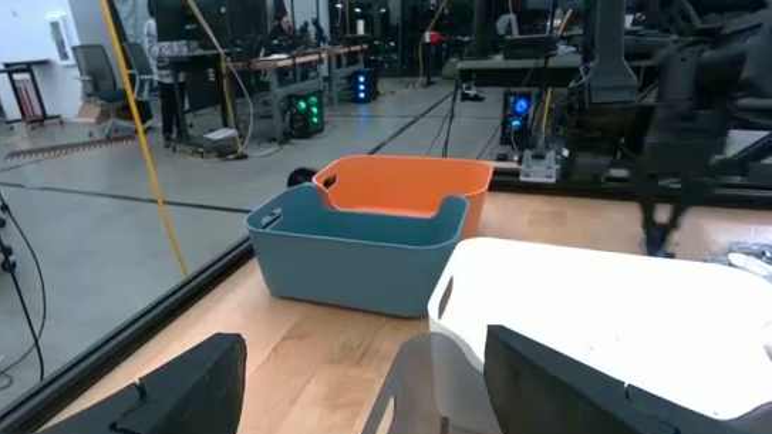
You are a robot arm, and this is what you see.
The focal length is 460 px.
Straight-line distance, gripper fingertips to the white bin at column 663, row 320? Use mm. A rough figure will do. Reply in plain English. The white bin lies roughly 331 mm from the fingertips.
